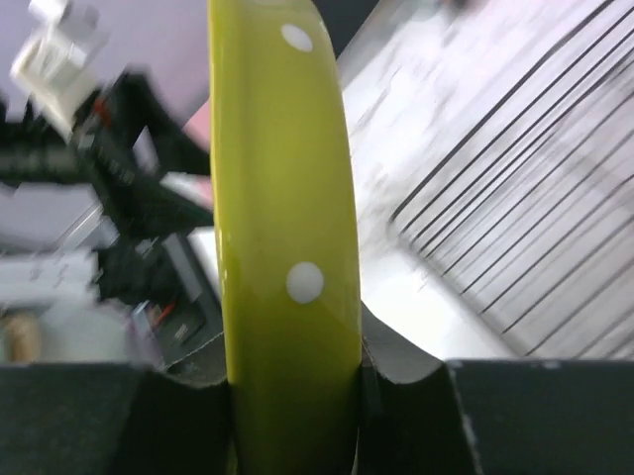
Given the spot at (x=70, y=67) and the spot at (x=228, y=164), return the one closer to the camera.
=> Pretty sure it's the spot at (x=228, y=164).
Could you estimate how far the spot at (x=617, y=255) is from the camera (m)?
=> The camera is 0.420 m from the spot at (x=617, y=255).
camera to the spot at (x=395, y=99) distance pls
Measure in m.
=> Depth: 0.599 m.
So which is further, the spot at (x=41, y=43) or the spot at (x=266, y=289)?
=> That's the spot at (x=41, y=43).
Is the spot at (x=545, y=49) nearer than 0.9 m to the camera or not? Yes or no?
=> Yes.
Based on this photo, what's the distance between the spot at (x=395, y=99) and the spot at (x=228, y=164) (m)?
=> About 0.589 m.
